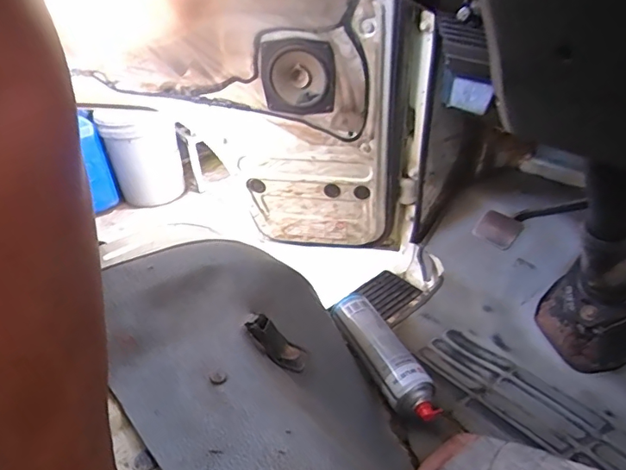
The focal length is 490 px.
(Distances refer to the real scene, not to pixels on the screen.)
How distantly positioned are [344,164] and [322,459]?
1.991 feet

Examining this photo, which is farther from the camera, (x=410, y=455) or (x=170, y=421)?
(x=410, y=455)

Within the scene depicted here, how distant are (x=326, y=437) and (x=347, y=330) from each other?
1.078 feet

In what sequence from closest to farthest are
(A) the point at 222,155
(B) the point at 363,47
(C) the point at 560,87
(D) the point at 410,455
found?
(C) the point at 560,87 < (D) the point at 410,455 < (B) the point at 363,47 < (A) the point at 222,155

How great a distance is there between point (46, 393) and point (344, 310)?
54.7cm

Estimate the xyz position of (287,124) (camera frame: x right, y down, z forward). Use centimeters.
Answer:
(-4.5, -19.4, 86.4)

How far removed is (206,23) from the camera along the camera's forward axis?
783 mm

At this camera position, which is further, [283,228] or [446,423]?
[283,228]

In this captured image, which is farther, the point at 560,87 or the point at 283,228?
the point at 283,228

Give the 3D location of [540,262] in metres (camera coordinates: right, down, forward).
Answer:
(0.366, 0.045, 0.785)

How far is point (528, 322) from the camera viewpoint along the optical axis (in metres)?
0.76

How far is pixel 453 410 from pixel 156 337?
404 millimetres

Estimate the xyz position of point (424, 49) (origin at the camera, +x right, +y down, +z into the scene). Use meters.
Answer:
(0.157, -0.260, 0.686)

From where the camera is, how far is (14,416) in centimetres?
22.5

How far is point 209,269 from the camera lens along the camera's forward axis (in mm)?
537

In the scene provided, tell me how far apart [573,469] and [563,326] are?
0.21 meters

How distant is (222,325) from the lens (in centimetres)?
50.2

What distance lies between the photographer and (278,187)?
3.105ft

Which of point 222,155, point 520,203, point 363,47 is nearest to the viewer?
point 363,47

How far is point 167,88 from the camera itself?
0.86 meters

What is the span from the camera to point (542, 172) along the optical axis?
3.147 ft

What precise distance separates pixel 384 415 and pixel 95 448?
0.46m

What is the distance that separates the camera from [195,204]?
1960 mm
